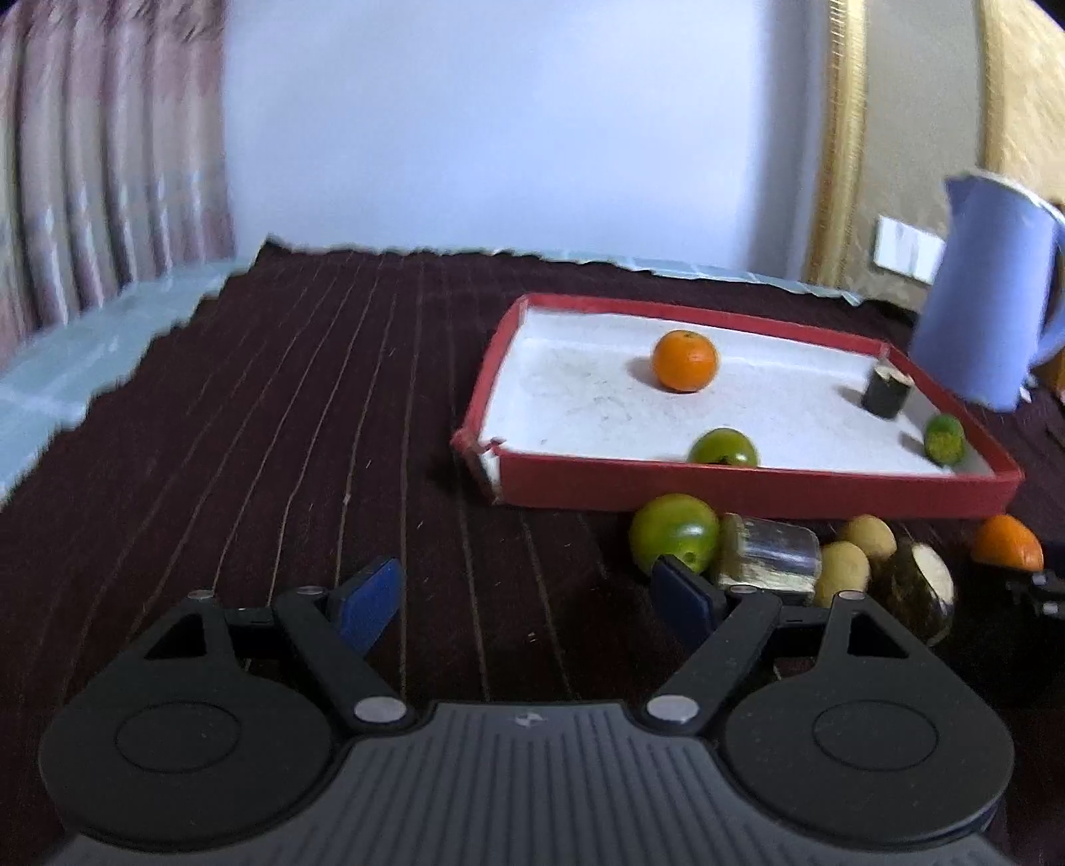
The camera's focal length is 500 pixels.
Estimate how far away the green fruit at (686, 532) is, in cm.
17.7
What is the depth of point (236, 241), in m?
0.955
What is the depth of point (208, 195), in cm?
86.8
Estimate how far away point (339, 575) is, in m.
0.170
